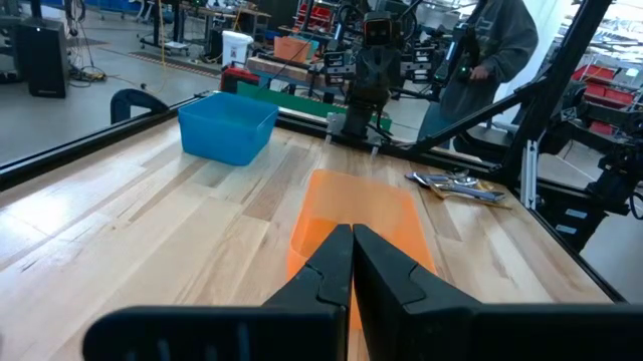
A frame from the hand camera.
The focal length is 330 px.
- forward gap from fingertips along the gripper's axis to the blue bin at (222, 134): 394 mm
- fingertip-to-blue bin at (222, 134) lateral offset: 166 mm left
